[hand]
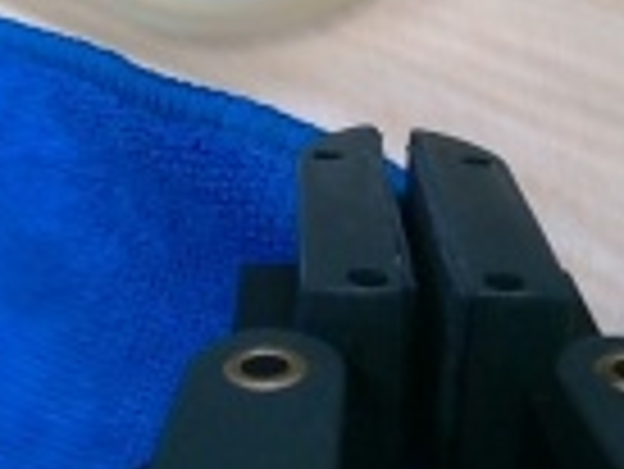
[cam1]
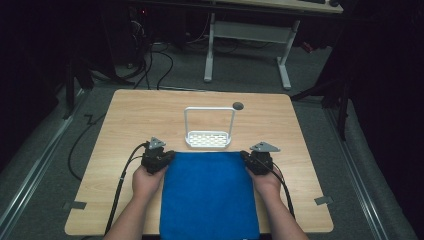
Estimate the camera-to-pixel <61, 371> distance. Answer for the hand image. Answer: Around 11.7 cm
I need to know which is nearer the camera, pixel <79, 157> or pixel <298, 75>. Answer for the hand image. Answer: Pixel <79, 157>
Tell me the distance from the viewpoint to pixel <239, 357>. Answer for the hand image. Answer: Around 7.3 cm
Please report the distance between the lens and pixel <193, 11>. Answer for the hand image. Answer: Around 16.1 cm
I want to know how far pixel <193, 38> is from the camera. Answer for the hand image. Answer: Around 16.5 cm
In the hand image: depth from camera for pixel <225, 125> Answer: Around 13.9 cm
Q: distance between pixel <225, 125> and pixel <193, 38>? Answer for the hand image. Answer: Around 3.2 cm
